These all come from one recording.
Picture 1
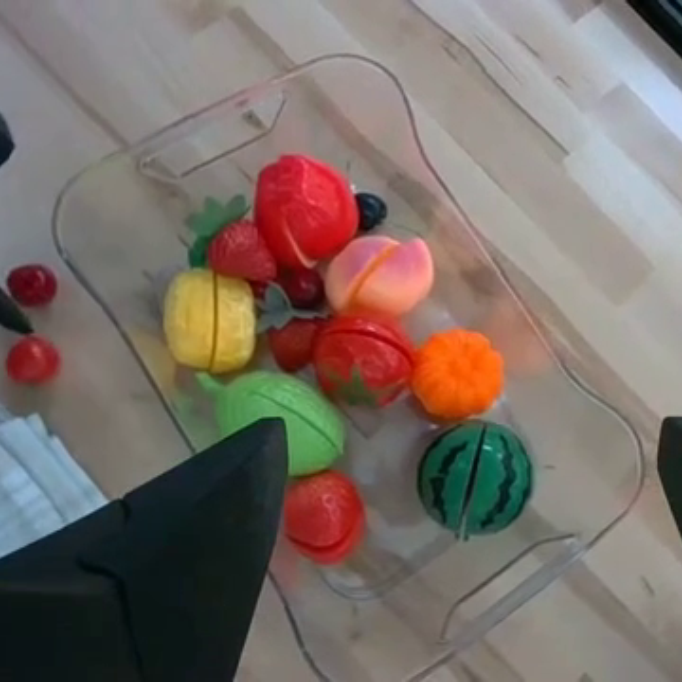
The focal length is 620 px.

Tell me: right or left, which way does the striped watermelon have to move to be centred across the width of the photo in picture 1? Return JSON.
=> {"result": "left"}
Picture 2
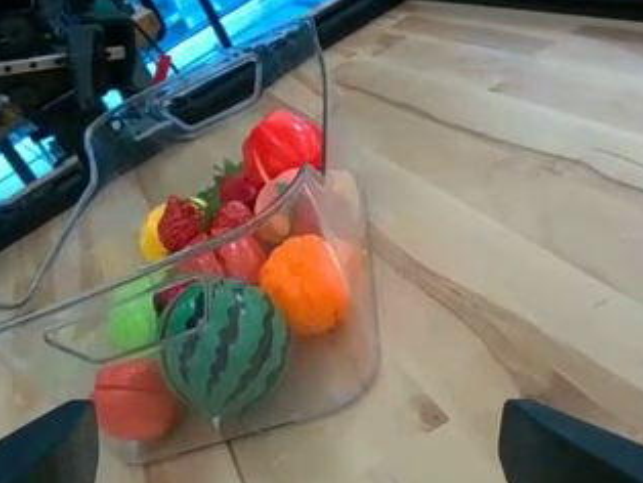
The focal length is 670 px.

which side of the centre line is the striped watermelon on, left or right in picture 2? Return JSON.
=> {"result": "left"}
